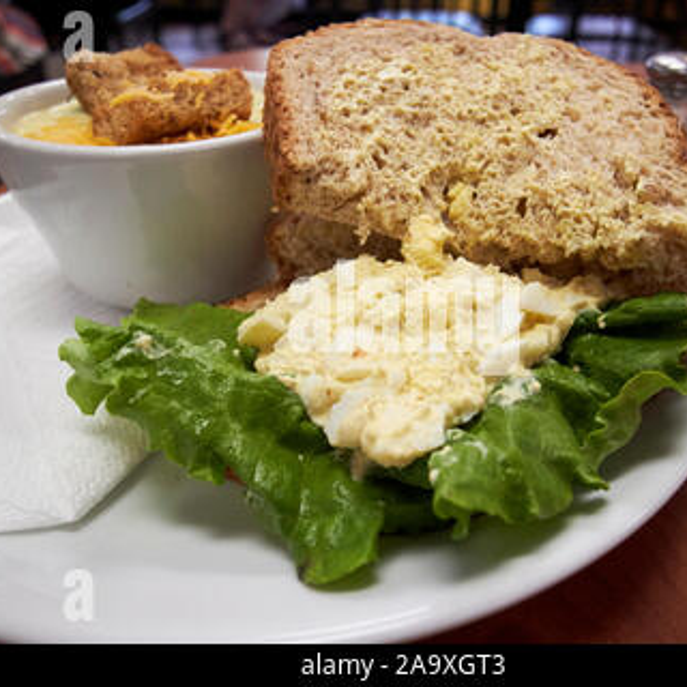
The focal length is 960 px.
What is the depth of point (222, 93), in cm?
26.4
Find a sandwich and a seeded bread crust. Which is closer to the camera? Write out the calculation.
Sandwich: pixel (434, 290), depth ≈ 21.3 cm
Seeded bread crust: pixel (501, 157), depth ≈ 24.2 cm
Comparison: 21.3 < 24.2
Closer to the camera: sandwich
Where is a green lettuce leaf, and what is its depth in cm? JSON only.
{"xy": [237, 430], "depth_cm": 20.0}
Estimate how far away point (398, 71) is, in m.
0.26
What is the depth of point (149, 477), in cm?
20.8
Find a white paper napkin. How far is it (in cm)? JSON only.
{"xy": [33, 398], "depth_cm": 22.5}
